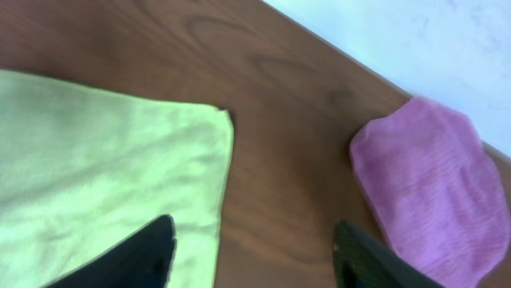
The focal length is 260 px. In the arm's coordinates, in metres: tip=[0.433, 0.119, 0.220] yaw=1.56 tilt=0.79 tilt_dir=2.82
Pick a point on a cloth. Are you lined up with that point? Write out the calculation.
Cloth: pixel (426, 173)
Where the gripper would land if lowered straight down: (196, 229)
Offset right in the image ≈ 0.310 m
Offset up in the image ≈ 0.076 m
Image right, in the arm's axes = (cos(yaw), sin(yaw)) = (cos(1.56), sin(1.56)) = (0.011, 1.000)
Image up, in the arm's axes = (-sin(yaw), cos(yaw)) = (-1.000, 0.011)
Move = offset right · image right + offset up · image up = 0.310 · (0.011, 1.000) + 0.076 · (-1.000, 0.011) = (-0.073, 0.311) m
New position = tip + move = (0.433, 0.119) + (-0.073, 0.311) = (0.360, 0.430) m
Distance to move = √((-0.073)² + 0.311²) = 0.319 m
Lined up (within 0.02 m)? 0.319 ≥ 0.02, so no
